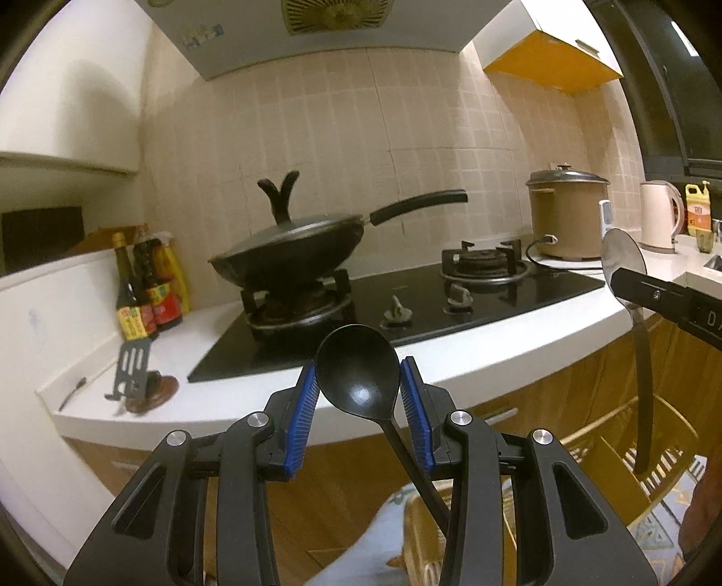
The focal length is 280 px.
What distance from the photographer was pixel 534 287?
43.8cm

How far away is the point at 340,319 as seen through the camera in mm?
458

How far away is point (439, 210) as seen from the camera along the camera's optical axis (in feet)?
2.65

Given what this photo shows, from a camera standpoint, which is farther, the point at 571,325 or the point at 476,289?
the point at 476,289

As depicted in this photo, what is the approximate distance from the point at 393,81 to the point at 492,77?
406 mm

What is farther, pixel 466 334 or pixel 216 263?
pixel 216 263

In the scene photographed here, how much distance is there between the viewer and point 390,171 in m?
0.76

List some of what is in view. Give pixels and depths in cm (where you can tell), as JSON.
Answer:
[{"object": "lidded black wok", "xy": [293, 253], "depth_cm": 41.1}, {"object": "kettle", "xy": [659, 217]}, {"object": "brown rice cooker", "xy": [566, 217], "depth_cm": 54.9}, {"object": "black plastic spoon", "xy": [357, 372], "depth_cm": 12.9}, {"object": "yellow slotted basket", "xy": [632, 455]}, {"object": "metal spoon", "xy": [625, 262]}]

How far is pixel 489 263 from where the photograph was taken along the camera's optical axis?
1.760ft

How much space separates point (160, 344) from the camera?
1.627 ft

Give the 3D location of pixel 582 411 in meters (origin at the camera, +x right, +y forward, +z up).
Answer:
(0.406, 0.356, -0.207)

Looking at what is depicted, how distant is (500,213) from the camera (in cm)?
83.3

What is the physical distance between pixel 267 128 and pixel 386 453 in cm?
84.5

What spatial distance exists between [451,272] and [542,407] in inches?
13.43

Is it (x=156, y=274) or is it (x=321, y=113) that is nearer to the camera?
(x=156, y=274)

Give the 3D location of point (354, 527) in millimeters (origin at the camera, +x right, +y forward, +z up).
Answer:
(-9, 337, -370)

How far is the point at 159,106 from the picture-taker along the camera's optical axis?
57.9cm

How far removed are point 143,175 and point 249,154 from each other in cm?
39.5
